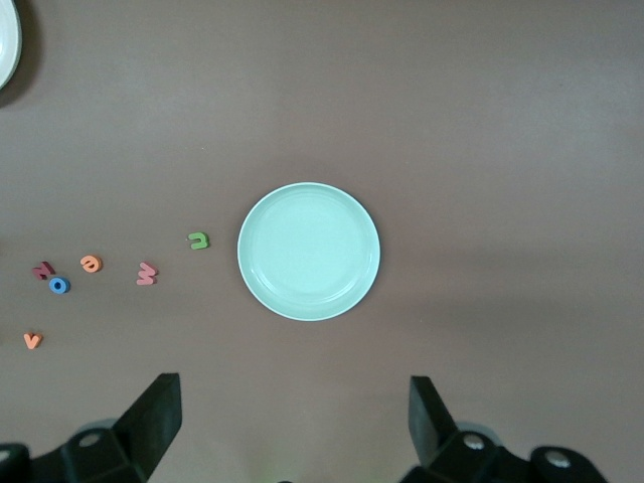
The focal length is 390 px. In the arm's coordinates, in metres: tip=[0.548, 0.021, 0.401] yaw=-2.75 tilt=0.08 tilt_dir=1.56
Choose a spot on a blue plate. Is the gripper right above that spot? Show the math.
Blue plate: at (309, 246)
Spot straight below the gripper: (322, 232)
Gap right in the image ≈ -0.019 m
Gap up in the image ≈ -0.019 m
Image right, in the arm's axes = (cos(yaw), sin(yaw)) = (cos(-2.75), sin(-2.75)) = (-0.924, -0.382)
Image up, in the arm's axes = (-sin(yaw), cos(yaw)) = (0.382, -0.924)
Move = gap right × image right + gap up × image up = -0.019 × (-0.924, -0.382) + (-0.019) × (0.382, -0.924) = (0.010, 0.025) m
New position = tip + move = (0.548, 0.021) + (0.010, 0.025) = (0.558, 0.046) m
Distance to move = √(0.010² + 0.025²) = 0.027 m
Lined up (within 0.02 m)? 0.027 ≥ 0.02, so no
